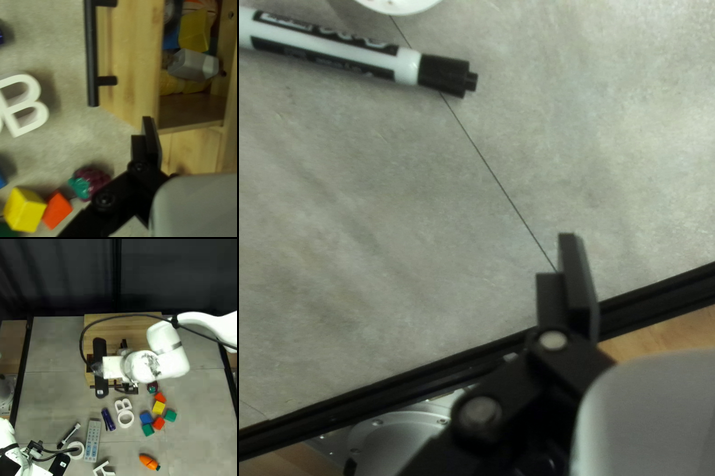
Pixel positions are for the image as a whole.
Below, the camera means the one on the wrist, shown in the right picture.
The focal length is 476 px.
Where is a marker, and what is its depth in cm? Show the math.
Location: (326, 43)
Edges: (336, 68), (344, 33)
Apparent size = sqrt((344 - 336)^2 + (68 - 33)^2) = 36 px
Physical size ≈ 1.5 cm
Depth = focal length * physical size / apparent size = 476 * 1.5 / 36 = 19.8 cm
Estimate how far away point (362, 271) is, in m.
0.302
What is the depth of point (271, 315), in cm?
32.0
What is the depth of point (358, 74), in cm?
22.9
